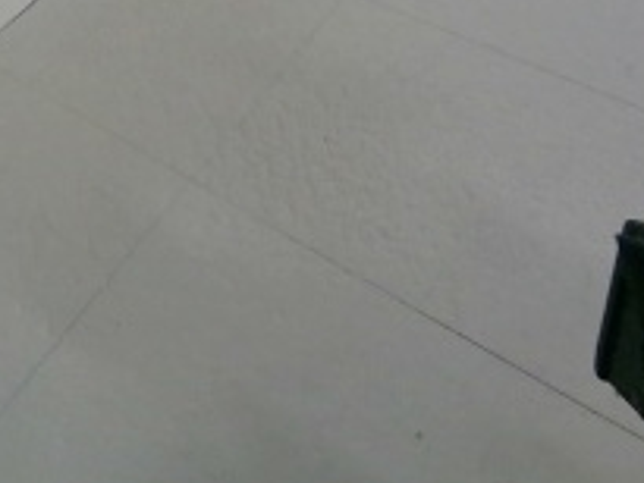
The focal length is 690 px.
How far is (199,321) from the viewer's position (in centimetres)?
18.4

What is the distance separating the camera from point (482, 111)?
0.218m

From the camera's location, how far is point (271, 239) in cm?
19.6

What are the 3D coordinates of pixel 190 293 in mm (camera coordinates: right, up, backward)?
(-37, -14, -188)

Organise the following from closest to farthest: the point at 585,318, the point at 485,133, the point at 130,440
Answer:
the point at 130,440 → the point at 585,318 → the point at 485,133

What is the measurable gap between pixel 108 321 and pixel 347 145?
8.8 centimetres

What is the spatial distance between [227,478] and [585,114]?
0.148 m

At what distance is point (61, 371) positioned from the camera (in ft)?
0.577

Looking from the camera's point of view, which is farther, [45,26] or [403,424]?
[45,26]

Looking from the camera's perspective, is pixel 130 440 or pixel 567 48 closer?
pixel 130 440

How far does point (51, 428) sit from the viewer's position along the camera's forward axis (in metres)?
0.170

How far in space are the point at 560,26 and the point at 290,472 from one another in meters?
0.165

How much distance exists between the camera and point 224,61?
22.4cm

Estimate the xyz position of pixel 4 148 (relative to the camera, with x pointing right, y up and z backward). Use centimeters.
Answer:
(-10.2, 3.0, -20.6)

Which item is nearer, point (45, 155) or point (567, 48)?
point (45, 155)

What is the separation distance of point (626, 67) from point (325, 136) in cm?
9.6

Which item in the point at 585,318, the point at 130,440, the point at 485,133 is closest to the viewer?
the point at 130,440

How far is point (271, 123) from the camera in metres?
0.213

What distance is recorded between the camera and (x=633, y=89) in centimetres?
22.3

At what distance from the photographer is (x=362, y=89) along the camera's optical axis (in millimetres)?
221

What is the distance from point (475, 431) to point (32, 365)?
0.374 ft

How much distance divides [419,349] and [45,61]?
0.508ft

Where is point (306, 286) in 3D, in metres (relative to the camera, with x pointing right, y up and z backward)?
(-0.005, -0.012, -0.190)
